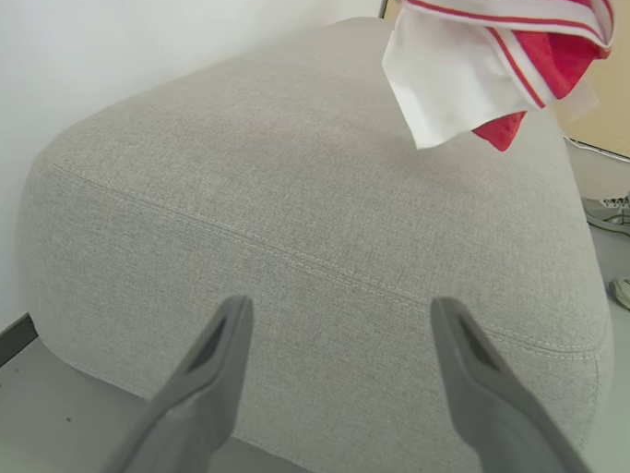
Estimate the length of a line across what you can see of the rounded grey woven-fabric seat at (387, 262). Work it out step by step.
Actual span: about 49.9 cm
Opposite edges: (71, 126), (614, 360)
Apparent span = sqrt((614 - 71)^2 + (360 - 126)^2) = 591 px
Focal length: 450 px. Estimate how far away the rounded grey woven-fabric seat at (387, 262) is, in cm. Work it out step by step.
Distance = focal length * actual span / apparent span = 450 * 49.9 / 591 = 38.0 cm
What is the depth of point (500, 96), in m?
0.33
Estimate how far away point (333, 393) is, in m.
0.36
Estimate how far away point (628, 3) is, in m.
1.45
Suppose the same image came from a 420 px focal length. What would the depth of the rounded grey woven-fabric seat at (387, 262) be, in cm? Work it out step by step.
Distance = focal length * actual span / apparent span = 420 * 49.9 / 591 = 35.5 cm
